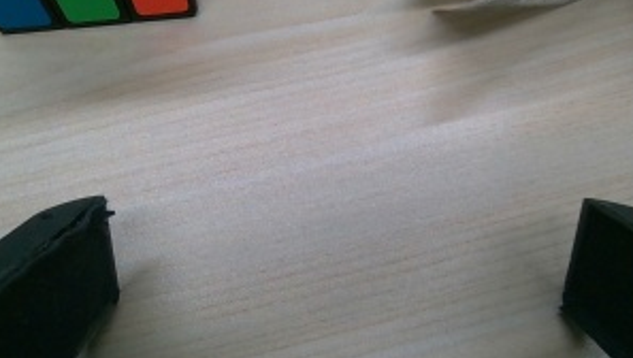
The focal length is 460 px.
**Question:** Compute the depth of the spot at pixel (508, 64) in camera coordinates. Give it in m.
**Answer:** 0.126 m

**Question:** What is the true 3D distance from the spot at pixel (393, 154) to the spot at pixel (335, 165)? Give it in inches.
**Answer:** 0.6 in

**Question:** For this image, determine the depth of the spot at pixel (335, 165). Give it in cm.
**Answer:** 11.0 cm

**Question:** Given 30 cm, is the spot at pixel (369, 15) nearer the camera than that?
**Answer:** yes

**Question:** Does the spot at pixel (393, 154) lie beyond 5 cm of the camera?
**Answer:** yes

